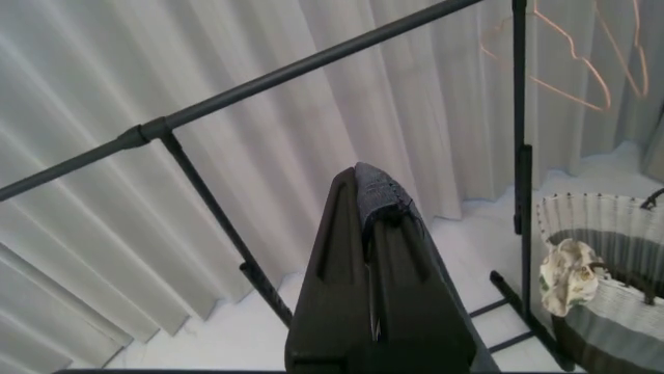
The point at <312, 139> lies at roughly 4 feet from the camera.
The depth of the point at <53, 248> is 4 feet.
Of the two, the point at <278, 47> and the point at <174, 350>, the farther is the point at <174, 350>.
The extra depth of the point at <188, 289> over the point at <143, 202> is 1 foot.
The point at <53, 248> lies at a distance from the point at <188, 289> of about 2 feet.
From the point at <312, 139> to the point at <29, 54> it is 3 feet.
The estimated depth of the point at <29, 54> from the camera is 3 feet.
